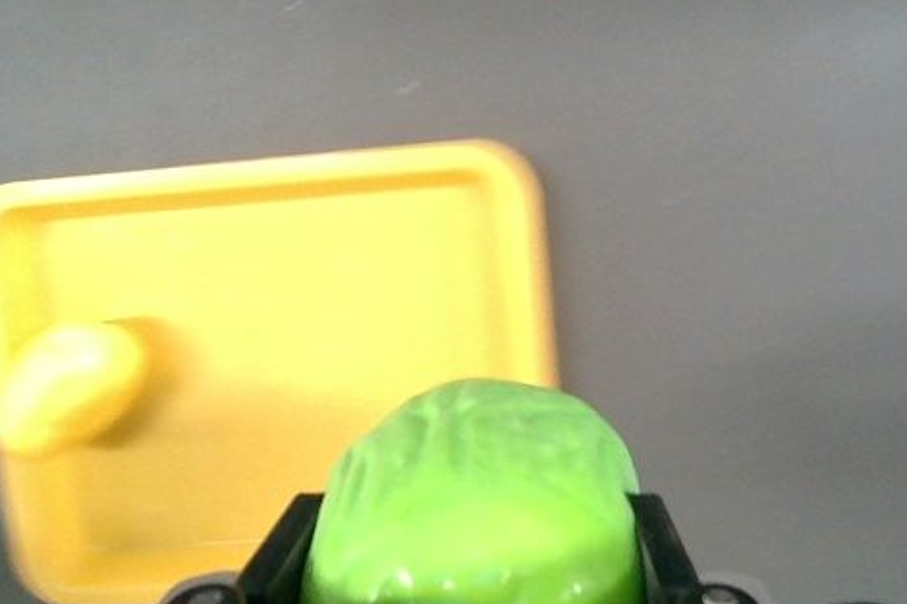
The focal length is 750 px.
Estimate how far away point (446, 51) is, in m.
0.434
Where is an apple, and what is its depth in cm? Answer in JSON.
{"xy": [469, 541], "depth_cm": 12.4}
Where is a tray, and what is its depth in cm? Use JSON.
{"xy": [276, 292], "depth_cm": 45.2}
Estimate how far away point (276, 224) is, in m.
0.447
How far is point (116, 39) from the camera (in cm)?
43.5
